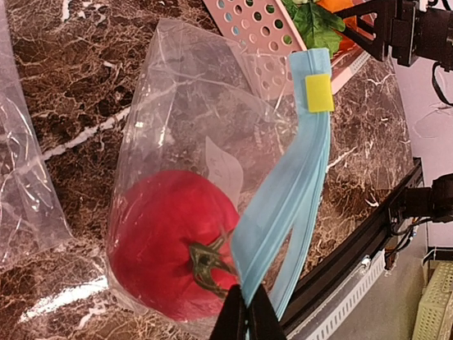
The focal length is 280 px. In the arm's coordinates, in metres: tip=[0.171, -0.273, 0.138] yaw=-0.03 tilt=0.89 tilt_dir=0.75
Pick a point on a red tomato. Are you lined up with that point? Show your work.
Red tomato: at (170, 259)
Spot straight below the gripper: (192, 272)
Error right in the image ≈ -0.009 m
Error up in the image ≈ 0.007 m
Image right, in the arm's axes = (cos(yaw), sin(yaw)) = (cos(-0.03), sin(-0.03)) = (1.000, -0.030)
Image up, in the arm's axes = (-sin(yaw), cos(yaw)) = (0.030, 1.000)
Move = error right × image right + error up × image up = -0.009 × (1.000, -0.030) + 0.007 × (0.030, 1.000) = (-0.009, 0.007) m
Target = tip + move = (0.171, -0.273) + (-0.009, 0.007) = (0.162, -0.266) m
Distance to move = √((-0.009)² + 0.007²) = 0.011 m
Lined up (within 0.02 m)? 0.011 < 0.02, so yes
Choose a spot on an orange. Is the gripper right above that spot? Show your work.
Orange: at (336, 0)
Spot straight below the gripper: (192, 272)
Error right in the image ≈ 0.180 m
Error up in the image ≈ 0.245 m
Image right, in the arm's axes = (cos(yaw), sin(yaw)) = (cos(-0.03), sin(-0.03)) = (1.000, -0.030)
Image up, in the arm's axes = (-sin(yaw), cos(yaw)) = (0.030, 1.000)
Move = error right × image right + error up × image up = 0.180 × (1.000, -0.030) + 0.245 × (0.030, 1.000) = (0.187, 0.240) m
Target = tip + move = (0.171, -0.273) + (0.187, 0.240) = (0.358, -0.033) m
Distance to move = √(0.187² + 0.240²) = 0.304 m
Lined up (within 0.02 m)? 0.304 ≥ 0.02, so no
